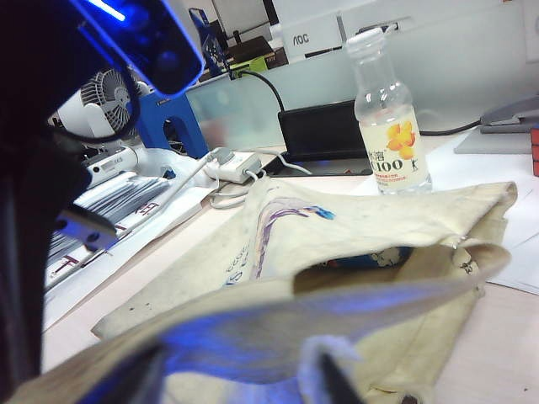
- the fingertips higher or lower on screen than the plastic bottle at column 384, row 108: Lower
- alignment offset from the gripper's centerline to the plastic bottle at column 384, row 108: Right 12.5 cm, then down 5.6 cm
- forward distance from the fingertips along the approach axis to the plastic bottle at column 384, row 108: 36.3 cm
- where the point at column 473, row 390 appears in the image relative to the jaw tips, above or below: Below
